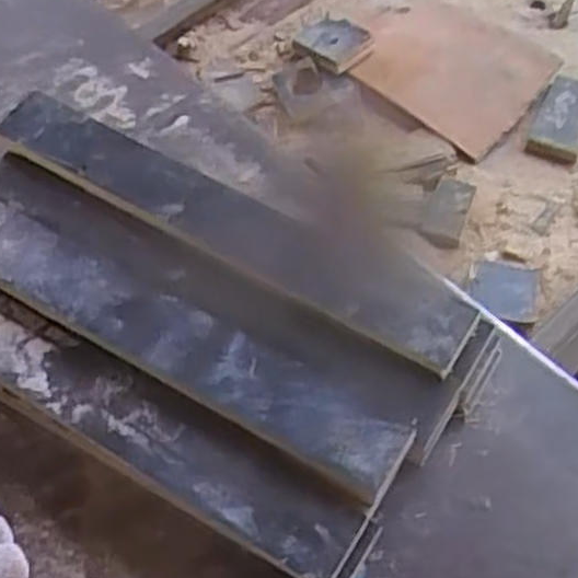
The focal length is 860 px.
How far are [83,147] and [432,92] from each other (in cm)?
33.3

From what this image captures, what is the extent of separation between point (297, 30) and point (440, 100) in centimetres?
17.4

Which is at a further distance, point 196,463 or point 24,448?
point 24,448

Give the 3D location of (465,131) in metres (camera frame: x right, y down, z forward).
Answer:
(0.160, -0.142, 0.777)

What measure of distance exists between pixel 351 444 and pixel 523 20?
55.0 centimetres

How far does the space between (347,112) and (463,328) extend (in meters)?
0.34

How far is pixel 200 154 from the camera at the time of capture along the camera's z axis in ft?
2.32

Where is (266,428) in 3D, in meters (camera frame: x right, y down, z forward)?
(-0.013, 0.082, 0.500)

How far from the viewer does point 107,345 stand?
538 mm

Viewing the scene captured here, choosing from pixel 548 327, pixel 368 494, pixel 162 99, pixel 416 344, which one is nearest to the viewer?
pixel 368 494

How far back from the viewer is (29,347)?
555mm

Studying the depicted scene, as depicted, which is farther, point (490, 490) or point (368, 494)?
point (490, 490)

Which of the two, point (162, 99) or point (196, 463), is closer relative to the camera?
point (196, 463)

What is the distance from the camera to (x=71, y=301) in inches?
21.69

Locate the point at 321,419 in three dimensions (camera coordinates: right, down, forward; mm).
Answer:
(19, 75, 493)

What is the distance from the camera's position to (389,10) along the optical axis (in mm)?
875

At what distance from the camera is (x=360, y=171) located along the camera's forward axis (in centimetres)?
78.0

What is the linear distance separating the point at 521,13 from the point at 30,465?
633mm

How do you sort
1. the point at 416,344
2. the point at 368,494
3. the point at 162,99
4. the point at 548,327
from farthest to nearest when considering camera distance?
the point at 162,99, the point at 548,327, the point at 416,344, the point at 368,494

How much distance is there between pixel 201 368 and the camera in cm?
51.7

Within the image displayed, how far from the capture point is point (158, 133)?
0.72m

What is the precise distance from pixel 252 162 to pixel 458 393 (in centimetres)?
26.7

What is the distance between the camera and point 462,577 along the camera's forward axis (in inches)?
20.15
